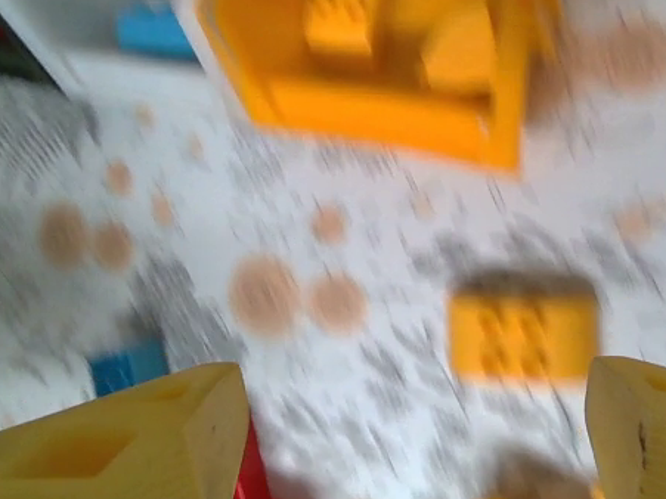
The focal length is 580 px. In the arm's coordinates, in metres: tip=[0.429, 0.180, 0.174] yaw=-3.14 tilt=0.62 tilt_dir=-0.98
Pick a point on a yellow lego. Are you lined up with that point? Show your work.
Yellow lego: pixel (508, 337)
Where the gripper would land if lowered straight down: (551, 271)
Error right in the picture: about -0.015 m
Error up in the picture: about -0.024 m
Picture right, in the arm's axes = (cos(yaw), sin(yaw)) = (cos(-3.14), sin(-3.14)) = (-1.000, -0.002)
Picture up, in the arm's axes = (-sin(yaw), cos(yaw)) = (0.002, -1.000)
Move = error right * picture right + error up * picture up = -0.015 * (-1.000, -0.002) + (-0.024) * (0.002, -1.000) = (0.015, 0.024) m
Target = tip + move = (0.429, 0.180) + (0.015, 0.024) = (0.444, 0.204) m
Length of the move = sqrt(0.015^2 + 0.024^2) = 0.028 m
Lined up (within 0.02 m)? 0.028 >= 0.02, so no
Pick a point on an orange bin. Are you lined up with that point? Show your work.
Orange bin: pixel (380, 0)
Where the gripper would land if lowered straight down: (551, 271)
Error right in the picture: about -0.066 m
Error up in the picture: about 0.118 m
Picture right, in the arm's axes = (cos(yaw), sin(yaw)) = (cos(-3.14), sin(-3.14)) = (-1.000, -0.002)
Picture up, in the arm's axes = (-sin(yaw), cos(yaw)) = (0.002, -1.000)
Move = error right * picture right + error up * picture up = -0.066 * (-1.000, -0.002) + 0.118 * (0.002, -1.000) = (0.066, -0.118) m
Target = tip + move = (0.429, 0.180) + (0.066, -0.118) = (0.495, 0.062) m
Length of the move = sqrt(0.066^2 + (-0.118)^2) = 0.135 m
Lined up (within 0.02 m)? 0.135 >= 0.02, so no
